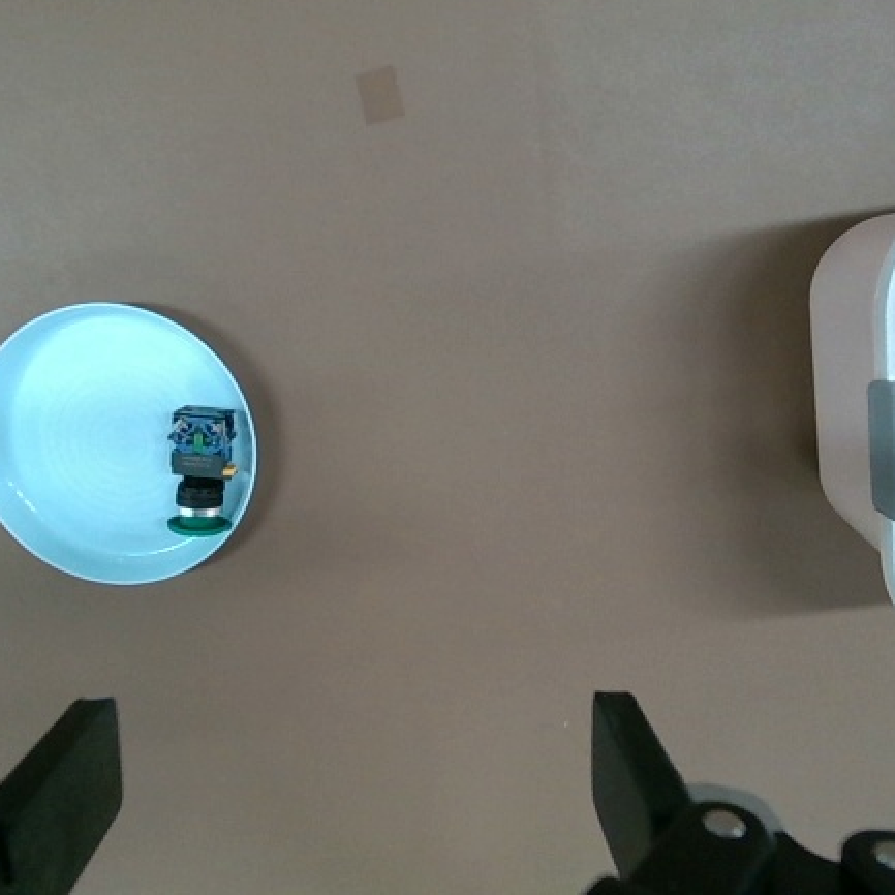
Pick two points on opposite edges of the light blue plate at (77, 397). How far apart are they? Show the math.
Real span: about 18.4 cm
Edges: (52, 565), (173, 322)
Apparent span = sqrt((173 - 52)^2 + (565 - 322)^2) = 271 px
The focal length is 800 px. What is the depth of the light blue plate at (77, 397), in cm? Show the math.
Depth = focal length * real span / apparent span = 800 * 18.4 / 271 = 54.3 cm
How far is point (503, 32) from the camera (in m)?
0.469
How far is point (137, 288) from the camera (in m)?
0.508
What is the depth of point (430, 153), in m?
0.484
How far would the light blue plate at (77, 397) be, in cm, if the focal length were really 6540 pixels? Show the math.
Depth = focal length * real span / apparent span = 6540 * 18.4 / 271 = 444.0 cm
